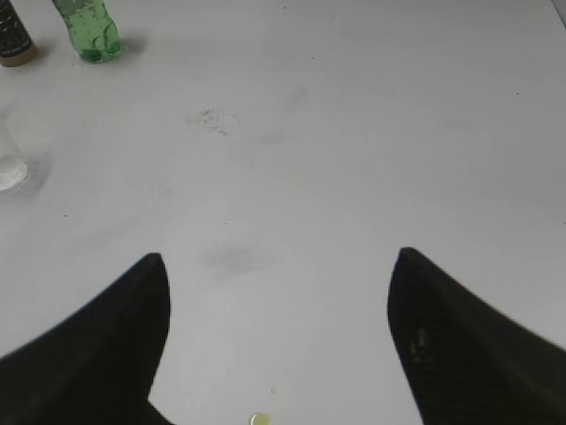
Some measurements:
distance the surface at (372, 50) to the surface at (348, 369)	39 centimeters
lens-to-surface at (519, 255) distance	36 centimeters
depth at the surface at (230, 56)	56 centimeters
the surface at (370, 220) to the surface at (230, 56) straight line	30 centimeters
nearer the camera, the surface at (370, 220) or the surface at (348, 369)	the surface at (348, 369)
